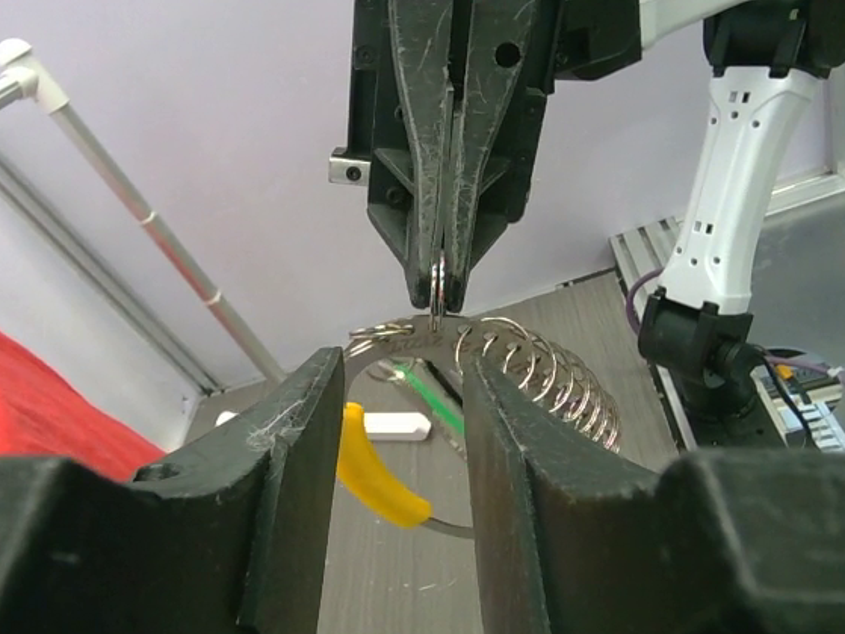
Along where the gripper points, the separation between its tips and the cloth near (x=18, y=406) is 133 millimetres.
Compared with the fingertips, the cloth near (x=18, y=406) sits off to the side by 292 millimetres to the left.
